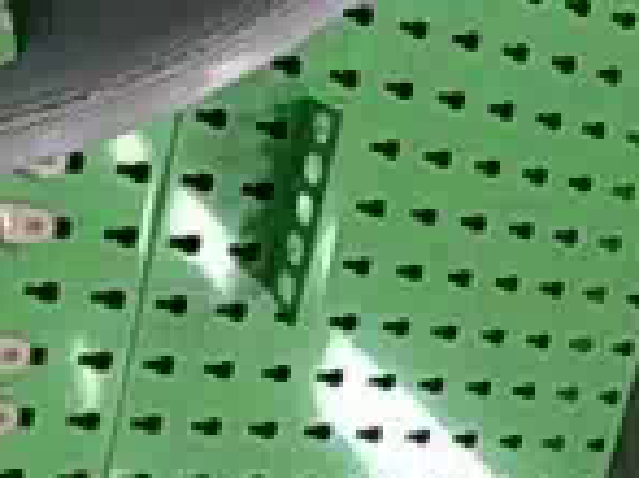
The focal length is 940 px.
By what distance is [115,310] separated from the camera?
0.718 metres

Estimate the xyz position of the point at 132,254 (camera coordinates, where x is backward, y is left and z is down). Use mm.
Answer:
(-711, 142, 11)

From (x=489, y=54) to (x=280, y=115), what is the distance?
0.188 metres

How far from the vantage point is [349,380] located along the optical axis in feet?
2.676

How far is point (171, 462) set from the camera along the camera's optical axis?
2.539ft

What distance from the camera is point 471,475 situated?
2.934 ft

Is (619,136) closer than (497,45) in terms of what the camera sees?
No

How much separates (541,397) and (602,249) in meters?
0.149

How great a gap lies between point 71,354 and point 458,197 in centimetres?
34.0

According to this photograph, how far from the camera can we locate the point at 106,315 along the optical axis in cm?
71.8

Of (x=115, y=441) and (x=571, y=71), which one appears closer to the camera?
(x=115, y=441)

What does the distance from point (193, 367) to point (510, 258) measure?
294 mm

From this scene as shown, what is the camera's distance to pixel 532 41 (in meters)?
0.787

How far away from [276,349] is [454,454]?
21.4cm

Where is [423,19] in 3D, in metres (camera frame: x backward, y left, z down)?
(-0.745, -0.083, -0.177)

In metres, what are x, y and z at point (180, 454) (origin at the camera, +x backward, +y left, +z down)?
(-0.775, 0.113, 0.172)

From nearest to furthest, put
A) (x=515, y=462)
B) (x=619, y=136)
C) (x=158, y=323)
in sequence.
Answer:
(x=158, y=323) < (x=619, y=136) < (x=515, y=462)

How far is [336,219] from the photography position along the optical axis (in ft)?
2.284

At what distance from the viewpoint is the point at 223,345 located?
0.762 m

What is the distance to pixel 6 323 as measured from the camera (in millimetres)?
691

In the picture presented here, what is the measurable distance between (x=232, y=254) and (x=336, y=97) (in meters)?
0.148

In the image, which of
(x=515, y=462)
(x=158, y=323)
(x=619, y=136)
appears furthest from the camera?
(x=515, y=462)

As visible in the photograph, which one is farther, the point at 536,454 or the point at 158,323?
the point at 536,454
